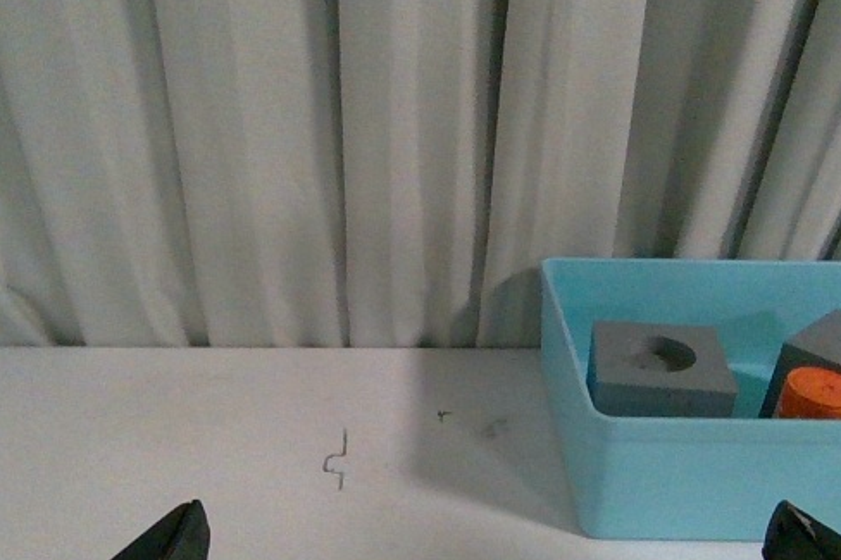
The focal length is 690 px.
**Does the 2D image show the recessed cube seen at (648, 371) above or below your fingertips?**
above

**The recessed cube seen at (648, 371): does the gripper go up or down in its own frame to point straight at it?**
down

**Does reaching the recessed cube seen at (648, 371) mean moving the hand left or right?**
right

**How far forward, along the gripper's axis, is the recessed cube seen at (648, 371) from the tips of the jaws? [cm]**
~32.7 cm

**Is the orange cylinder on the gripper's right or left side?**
right

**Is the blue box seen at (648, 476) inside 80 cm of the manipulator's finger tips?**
yes

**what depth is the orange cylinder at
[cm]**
~45.8 cm

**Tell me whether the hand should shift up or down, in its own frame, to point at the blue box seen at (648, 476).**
down

